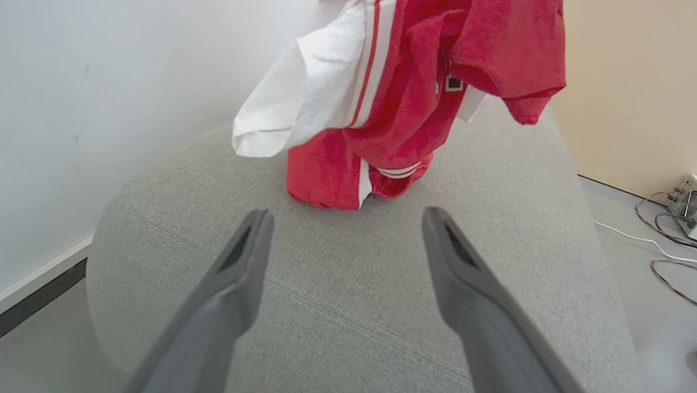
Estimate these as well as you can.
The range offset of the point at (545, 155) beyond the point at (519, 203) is 14 centimetres.
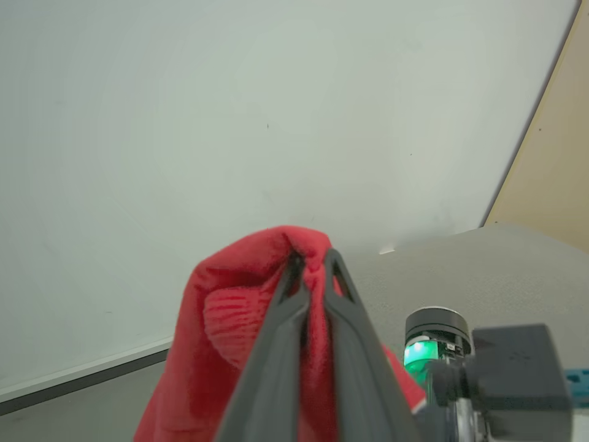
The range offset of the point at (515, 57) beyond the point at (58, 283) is 57 centimetres.
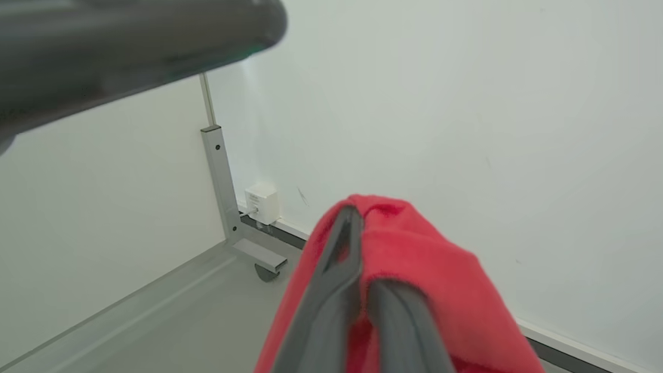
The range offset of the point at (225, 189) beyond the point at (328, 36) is 19 centimetres.
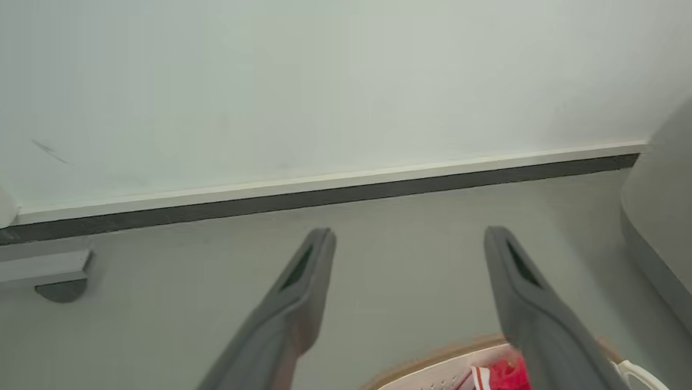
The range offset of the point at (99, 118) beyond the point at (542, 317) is 53 centimetres.
